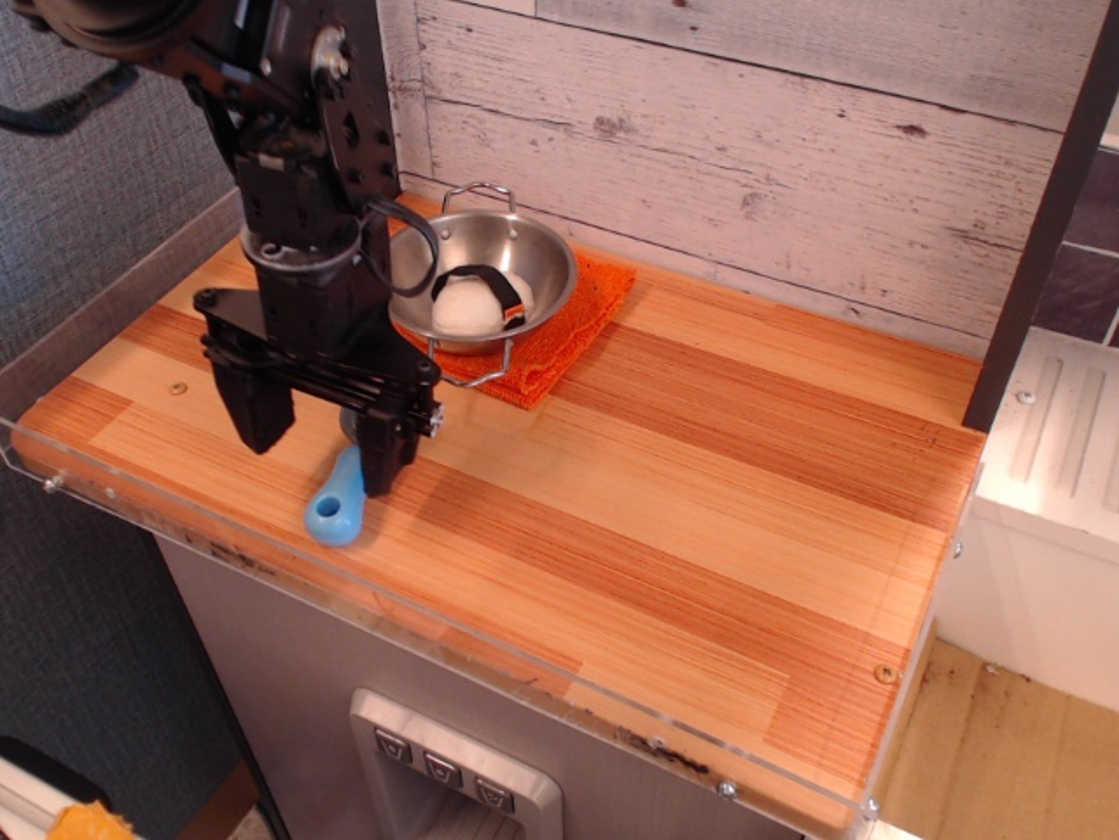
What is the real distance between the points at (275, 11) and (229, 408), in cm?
18.4
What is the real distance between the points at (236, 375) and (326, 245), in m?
0.082
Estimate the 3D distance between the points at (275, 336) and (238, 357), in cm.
3.1
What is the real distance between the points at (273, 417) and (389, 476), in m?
0.064
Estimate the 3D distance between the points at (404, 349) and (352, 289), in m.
0.029
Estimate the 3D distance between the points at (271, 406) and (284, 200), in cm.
11.9
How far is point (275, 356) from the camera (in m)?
0.408
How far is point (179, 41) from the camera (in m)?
0.236
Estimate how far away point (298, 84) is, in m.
0.293
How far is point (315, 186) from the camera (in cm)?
33.1
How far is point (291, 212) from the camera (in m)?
0.340
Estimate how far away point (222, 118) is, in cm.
33.0
